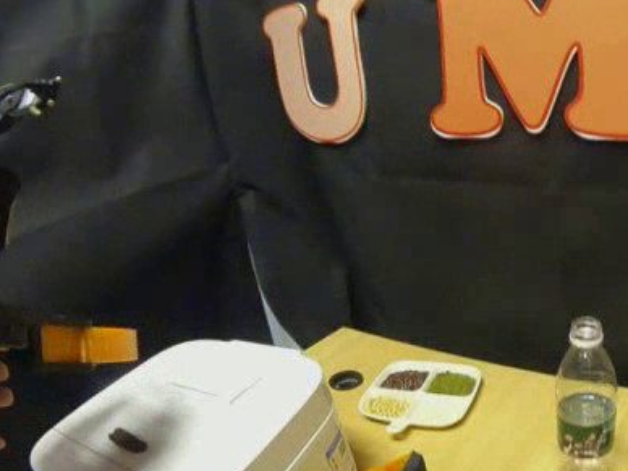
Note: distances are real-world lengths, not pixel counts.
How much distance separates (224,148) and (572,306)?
0.704 m

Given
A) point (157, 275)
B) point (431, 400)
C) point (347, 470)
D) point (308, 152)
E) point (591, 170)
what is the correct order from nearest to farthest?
point (347, 470) → point (591, 170) → point (431, 400) → point (308, 152) → point (157, 275)

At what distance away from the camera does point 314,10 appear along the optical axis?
776 millimetres

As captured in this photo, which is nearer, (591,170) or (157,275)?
(591,170)

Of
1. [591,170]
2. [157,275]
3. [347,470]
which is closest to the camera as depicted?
[347,470]

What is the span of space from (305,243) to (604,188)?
1.902 feet

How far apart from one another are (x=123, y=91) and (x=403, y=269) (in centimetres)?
69.0

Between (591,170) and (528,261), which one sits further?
(528,261)

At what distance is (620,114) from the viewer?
1.651 feet

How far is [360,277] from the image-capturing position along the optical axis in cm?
93.7

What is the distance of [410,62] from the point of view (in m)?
0.693

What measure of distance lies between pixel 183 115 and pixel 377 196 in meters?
0.414

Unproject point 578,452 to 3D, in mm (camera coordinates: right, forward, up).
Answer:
(236, 415, -248)

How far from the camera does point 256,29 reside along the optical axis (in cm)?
88.7

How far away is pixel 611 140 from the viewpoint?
523 millimetres

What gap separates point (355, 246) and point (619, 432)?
561 millimetres

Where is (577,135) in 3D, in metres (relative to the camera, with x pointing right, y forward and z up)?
(0.313, 0.556, 0.142)

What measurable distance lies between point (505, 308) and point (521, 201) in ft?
0.648

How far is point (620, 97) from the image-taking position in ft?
1.629

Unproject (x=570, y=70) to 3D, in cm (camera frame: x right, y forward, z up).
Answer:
(29.3, 53.5, 23.1)

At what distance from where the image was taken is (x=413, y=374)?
2.437ft

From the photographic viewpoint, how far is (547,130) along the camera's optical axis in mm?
583

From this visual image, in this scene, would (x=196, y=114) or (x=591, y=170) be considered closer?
(x=591, y=170)
